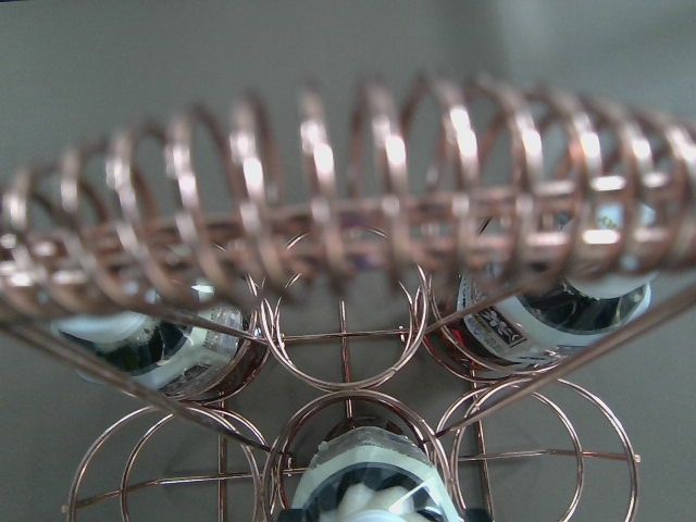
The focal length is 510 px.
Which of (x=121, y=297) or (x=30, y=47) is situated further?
(x=30, y=47)

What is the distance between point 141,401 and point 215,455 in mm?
61

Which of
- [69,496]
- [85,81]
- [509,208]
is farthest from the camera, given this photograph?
[85,81]

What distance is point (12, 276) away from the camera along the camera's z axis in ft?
0.44

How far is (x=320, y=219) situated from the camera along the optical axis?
0.12 metres

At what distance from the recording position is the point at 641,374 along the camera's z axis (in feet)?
1.18

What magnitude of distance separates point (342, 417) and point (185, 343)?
0.473 ft

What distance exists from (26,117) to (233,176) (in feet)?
0.60

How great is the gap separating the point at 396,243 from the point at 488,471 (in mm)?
271

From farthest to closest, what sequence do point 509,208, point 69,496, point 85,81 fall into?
1. point 85,81
2. point 69,496
3. point 509,208

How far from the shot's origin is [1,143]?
407 mm

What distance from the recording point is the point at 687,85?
0.43 meters

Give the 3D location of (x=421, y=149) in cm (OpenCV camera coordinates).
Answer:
(5.9, -9.3, 41.0)

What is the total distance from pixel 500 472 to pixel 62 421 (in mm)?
298

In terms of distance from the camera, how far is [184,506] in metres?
0.33

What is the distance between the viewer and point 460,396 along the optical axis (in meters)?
0.35

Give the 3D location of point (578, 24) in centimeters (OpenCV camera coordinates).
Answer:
(20.5, -21.5, 45.2)

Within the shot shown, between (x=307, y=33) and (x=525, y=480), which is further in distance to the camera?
(x=307, y=33)

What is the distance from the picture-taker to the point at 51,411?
34.5 cm

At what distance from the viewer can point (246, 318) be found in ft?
1.06

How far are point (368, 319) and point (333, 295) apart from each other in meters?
0.03

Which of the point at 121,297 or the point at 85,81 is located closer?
the point at 121,297

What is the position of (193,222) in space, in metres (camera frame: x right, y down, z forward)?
(-0.039, -0.010, 0.126)
